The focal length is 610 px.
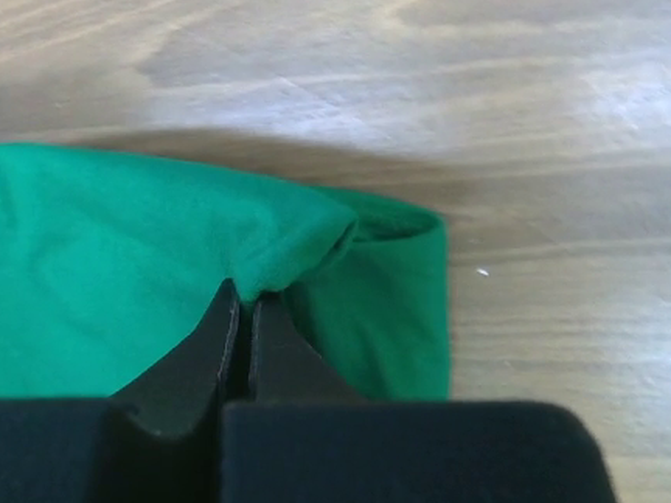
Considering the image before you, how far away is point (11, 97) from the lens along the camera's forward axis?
10.37 inches

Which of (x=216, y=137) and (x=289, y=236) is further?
(x=216, y=137)

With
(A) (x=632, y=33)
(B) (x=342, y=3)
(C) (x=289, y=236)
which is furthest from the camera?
(B) (x=342, y=3)

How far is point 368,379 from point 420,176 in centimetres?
7.4

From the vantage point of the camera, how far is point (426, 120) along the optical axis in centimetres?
21.5

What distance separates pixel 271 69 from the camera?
0.226 meters

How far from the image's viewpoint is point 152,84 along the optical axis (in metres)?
0.242

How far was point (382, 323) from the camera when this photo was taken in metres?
0.197

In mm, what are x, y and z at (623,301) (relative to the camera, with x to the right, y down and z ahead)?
(93, 16, 209)

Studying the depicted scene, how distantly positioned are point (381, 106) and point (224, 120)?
0.063 meters

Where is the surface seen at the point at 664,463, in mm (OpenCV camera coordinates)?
(108, 70, 216)

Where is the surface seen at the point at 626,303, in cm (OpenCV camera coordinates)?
(9.4, 1.7, 20.9)

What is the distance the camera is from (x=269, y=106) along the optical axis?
9.04 inches

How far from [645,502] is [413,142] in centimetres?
14.5

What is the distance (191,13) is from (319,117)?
0.067 meters

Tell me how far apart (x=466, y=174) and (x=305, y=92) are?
0.066m

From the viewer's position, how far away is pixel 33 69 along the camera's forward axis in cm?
25.7

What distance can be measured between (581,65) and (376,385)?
0.120 meters

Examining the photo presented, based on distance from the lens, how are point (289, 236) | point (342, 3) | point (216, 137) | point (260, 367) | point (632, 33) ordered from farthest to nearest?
point (216, 137) > point (342, 3) > point (632, 33) > point (289, 236) > point (260, 367)

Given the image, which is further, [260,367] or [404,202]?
[404,202]

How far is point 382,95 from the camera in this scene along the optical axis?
0.712ft

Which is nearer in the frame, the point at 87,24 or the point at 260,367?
the point at 260,367

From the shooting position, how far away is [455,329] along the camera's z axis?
0.743 ft
